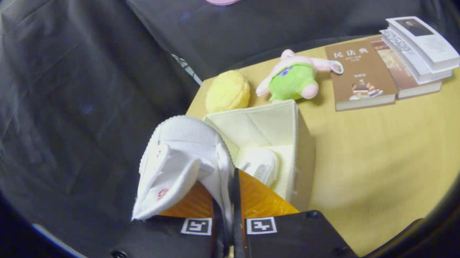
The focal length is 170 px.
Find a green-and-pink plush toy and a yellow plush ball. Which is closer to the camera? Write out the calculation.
Green-and-pink plush toy: pixel (294, 79), depth ≈ 41.2 cm
Yellow plush ball: pixel (227, 91), depth ≈ 57.1 cm
Compare the depths: 41.2 < 57.1
Closer to the camera: green-and-pink plush toy
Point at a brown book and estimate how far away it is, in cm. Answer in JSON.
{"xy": [359, 73], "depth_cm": 36.6}
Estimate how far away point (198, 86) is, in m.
1.143
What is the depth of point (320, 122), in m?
0.387
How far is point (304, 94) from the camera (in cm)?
40.0
